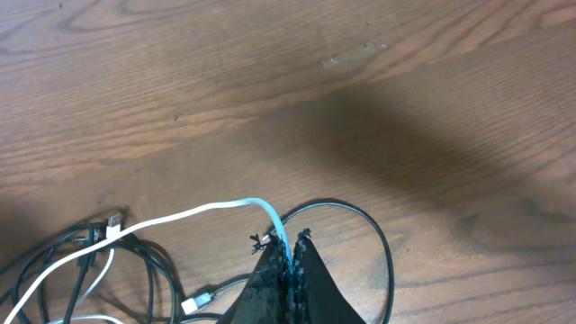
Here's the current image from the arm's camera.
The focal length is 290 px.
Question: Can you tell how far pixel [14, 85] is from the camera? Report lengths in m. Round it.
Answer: 0.41 m, roughly.

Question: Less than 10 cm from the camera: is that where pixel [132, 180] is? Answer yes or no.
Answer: No.

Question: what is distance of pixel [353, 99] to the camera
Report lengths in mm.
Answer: About 351 mm.

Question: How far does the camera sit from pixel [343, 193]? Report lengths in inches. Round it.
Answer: I'd estimate 13 in.

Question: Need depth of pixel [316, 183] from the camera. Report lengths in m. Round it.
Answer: About 0.33 m from the camera.

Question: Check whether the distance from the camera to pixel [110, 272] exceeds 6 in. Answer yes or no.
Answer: Yes.

